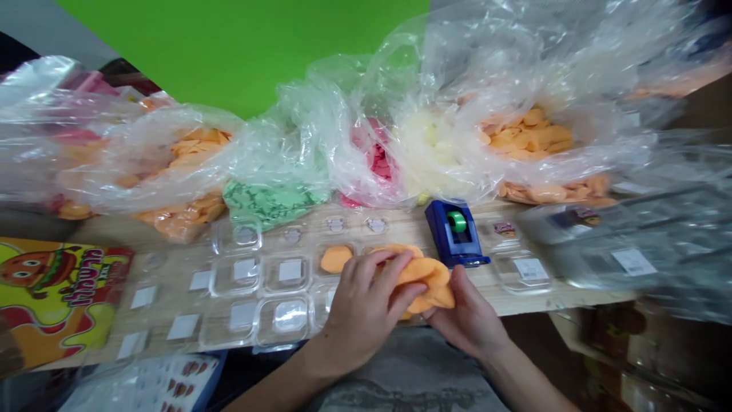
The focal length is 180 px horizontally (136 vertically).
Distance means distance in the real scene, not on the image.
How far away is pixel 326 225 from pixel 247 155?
0.758 ft

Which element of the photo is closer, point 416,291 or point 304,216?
point 416,291

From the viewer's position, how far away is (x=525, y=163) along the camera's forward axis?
0.298 m

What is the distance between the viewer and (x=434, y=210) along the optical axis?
32.0 centimetres

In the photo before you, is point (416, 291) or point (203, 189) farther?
point (203, 189)

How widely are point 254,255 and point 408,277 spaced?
0.293 m

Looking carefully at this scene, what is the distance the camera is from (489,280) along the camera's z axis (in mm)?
305

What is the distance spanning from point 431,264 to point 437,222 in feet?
0.493

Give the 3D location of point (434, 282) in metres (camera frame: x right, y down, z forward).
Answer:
(0.064, 0.104, 0.181)

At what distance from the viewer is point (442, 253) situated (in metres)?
0.319

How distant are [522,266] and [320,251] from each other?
34.3 centimetres

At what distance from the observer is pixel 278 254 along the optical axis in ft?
1.100

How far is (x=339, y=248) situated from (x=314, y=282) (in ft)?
0.267

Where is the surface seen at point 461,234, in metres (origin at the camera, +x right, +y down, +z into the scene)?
(0.148, 0.065, 0.292)

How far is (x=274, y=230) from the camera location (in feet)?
1.220

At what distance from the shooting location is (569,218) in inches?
11.15

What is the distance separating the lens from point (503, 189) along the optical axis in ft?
1.205

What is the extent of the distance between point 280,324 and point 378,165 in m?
0.438

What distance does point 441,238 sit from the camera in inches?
12.38

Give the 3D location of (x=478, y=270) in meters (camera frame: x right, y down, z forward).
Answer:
(0.192, 0.155, 0.316)
